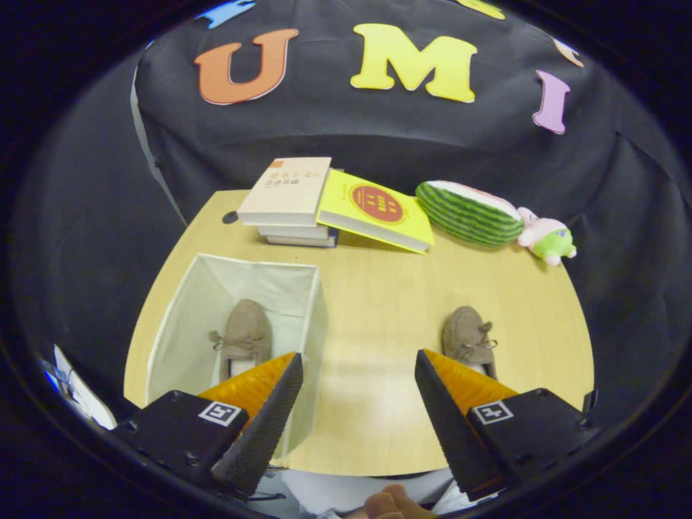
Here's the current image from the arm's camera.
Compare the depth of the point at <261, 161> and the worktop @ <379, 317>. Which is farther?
The point at <261, 161>
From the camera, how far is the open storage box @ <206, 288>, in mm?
336 mm
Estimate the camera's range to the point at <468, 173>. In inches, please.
26.9 in
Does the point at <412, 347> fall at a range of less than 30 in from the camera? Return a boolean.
True
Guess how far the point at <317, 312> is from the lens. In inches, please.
11.9 in
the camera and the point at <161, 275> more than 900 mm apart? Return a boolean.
False
